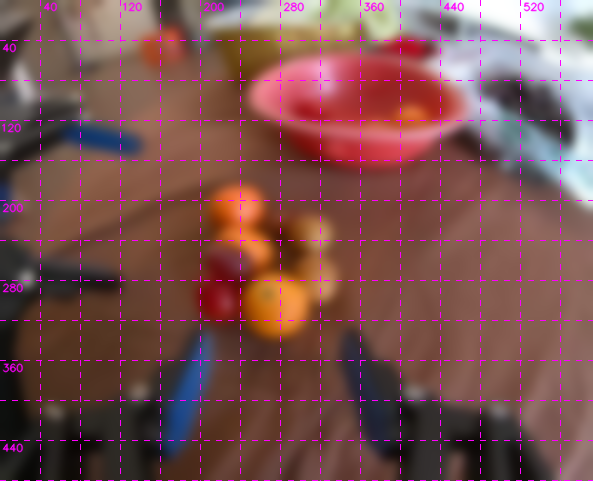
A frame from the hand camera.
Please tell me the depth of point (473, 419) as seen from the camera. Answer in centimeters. 6.6cm
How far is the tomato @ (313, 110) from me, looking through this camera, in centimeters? 27.9cm
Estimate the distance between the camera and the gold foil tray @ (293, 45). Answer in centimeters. 31.3cm
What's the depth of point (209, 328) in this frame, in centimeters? 17.0cm
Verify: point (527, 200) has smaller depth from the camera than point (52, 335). nope
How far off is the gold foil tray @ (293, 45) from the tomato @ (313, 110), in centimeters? 11.4cm
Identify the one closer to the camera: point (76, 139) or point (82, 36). point (76, 139)
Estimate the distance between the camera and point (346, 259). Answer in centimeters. 19.4cm
